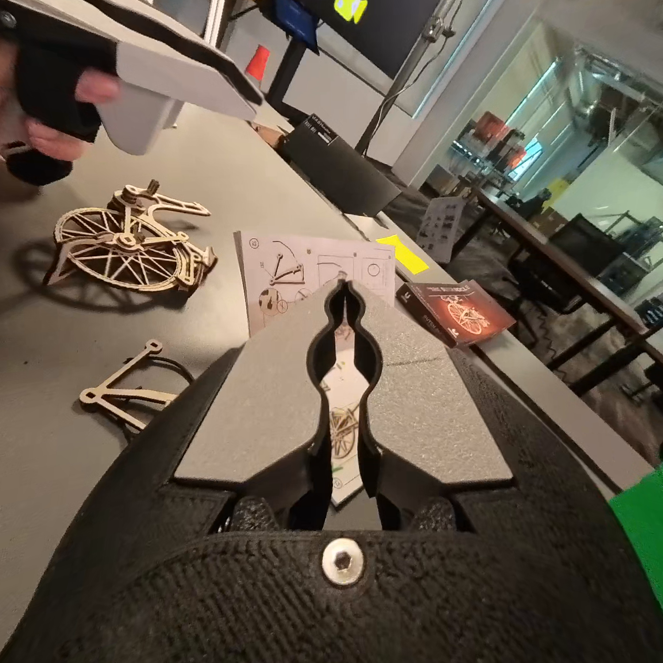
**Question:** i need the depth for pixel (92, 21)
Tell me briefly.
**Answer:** Pixel (92, 21) sits 0.152 m from the camera.

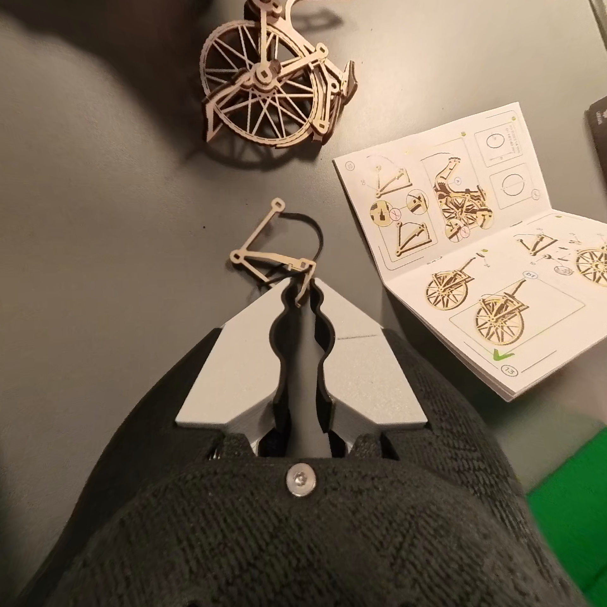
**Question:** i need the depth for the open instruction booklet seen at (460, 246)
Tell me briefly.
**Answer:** The open instruction booklet seen at (460, 246) sits 0.183 m from the camera.

